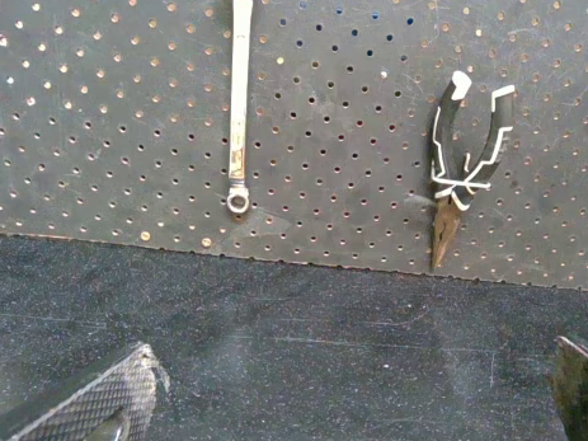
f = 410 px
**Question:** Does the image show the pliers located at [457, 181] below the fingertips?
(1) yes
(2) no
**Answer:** 2

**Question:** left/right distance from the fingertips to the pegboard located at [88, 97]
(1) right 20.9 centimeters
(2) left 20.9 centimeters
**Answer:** 2

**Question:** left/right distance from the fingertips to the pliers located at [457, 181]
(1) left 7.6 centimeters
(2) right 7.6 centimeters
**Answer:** 2

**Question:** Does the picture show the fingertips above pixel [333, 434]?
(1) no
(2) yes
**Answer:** 2

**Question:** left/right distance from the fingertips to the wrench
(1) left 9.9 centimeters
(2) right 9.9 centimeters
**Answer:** 1

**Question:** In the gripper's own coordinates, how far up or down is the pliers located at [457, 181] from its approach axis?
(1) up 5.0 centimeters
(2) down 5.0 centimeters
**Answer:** 2

